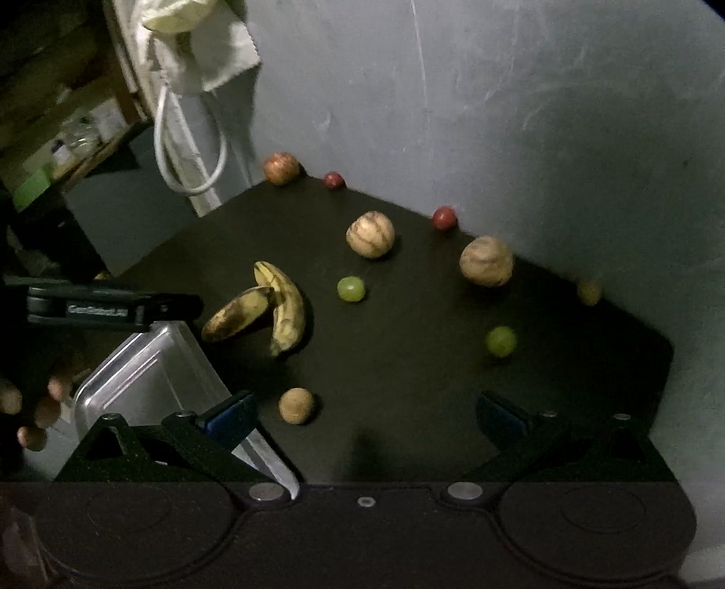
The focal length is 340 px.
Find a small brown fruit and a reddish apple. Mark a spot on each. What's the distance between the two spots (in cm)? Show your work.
Small brown fruit: at (297, 406), depth ≈ 25.1 cm
Reddish apple: at (281, 168), depth ≈ 53.3 cm
Gap in the image plane ≈ 33.2 cm
Depth gap = 53.3 - 25.1 = 28.2 cm
Total distance = √(gap in the image plane² + depth gap²) = √(33.2² + 28.2²) = 43.6 cm
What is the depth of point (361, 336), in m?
0.316
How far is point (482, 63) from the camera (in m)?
0.236
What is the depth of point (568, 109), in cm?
21.0
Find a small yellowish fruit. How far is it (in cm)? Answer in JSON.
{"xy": [589, 292], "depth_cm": 27.6}
